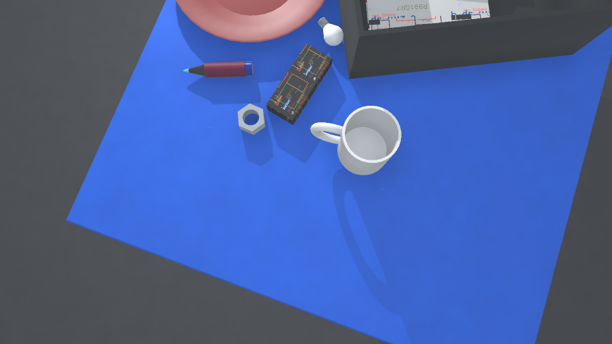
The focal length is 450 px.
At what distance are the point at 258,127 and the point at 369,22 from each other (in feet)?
0.665

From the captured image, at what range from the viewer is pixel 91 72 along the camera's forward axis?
1406mm

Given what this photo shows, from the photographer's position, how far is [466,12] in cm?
59.5

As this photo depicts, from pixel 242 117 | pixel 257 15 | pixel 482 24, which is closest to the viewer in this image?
pixel 482 24

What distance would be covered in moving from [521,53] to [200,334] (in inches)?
42.87

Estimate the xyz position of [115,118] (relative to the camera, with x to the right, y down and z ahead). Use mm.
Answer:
(-248, -70, 585)

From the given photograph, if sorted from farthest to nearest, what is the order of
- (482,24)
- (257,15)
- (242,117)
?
(257,15), (242,117), (482,24)

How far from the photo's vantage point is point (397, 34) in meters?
0.481

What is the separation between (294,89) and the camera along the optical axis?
569 mm

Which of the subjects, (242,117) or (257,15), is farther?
(257,15)

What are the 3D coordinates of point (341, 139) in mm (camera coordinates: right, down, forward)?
(40, -37, 514)

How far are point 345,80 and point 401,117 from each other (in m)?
0.087

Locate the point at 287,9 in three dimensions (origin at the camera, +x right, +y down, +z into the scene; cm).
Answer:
(-2.5, -21.8, 60.2)

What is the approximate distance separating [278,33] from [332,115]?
12.7 centimetres

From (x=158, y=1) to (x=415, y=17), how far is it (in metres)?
1.110

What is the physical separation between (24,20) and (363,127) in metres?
1.367

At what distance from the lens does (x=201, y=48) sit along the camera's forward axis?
602 millimetres

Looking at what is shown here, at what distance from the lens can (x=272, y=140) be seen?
580mm

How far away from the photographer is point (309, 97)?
57.7cm

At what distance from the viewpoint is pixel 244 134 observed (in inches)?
22.87

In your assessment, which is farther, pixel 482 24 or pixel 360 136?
pixel 360 136

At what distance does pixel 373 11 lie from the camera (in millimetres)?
596

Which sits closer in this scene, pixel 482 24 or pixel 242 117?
pixel 482 24
